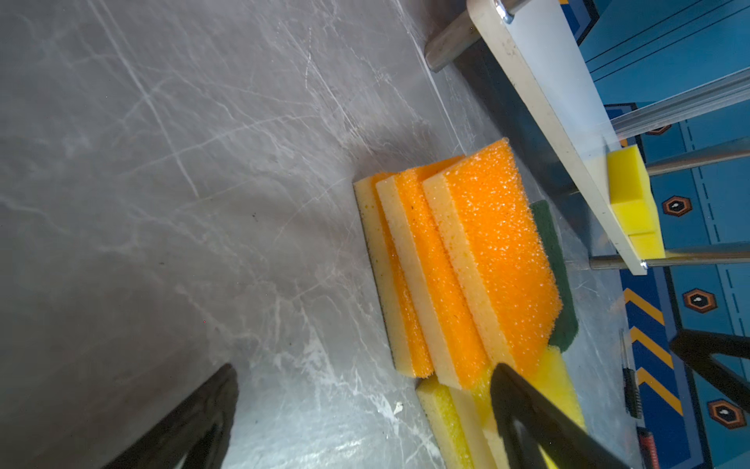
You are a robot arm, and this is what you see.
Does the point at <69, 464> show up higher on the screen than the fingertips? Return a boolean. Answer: False.
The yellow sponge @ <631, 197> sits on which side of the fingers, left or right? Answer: Right.
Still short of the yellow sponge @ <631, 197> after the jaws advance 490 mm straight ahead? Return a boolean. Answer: False
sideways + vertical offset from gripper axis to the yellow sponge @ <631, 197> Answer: Right: 324 mm, down: 22 mm.
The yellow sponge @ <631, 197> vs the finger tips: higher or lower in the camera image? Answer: Higher.
